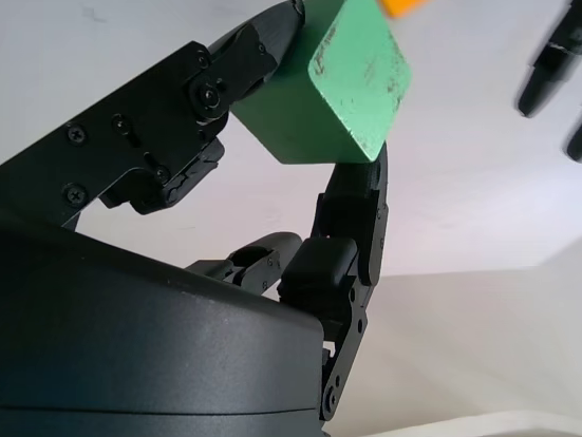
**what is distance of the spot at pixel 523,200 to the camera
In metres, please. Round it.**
0.53

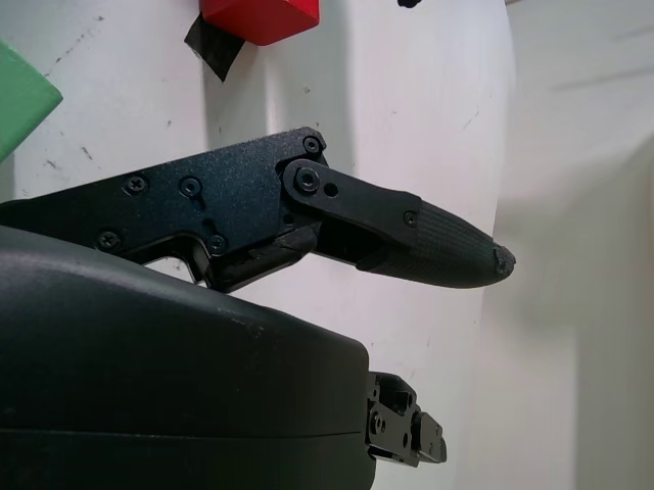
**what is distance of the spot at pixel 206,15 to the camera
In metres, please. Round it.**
0.22

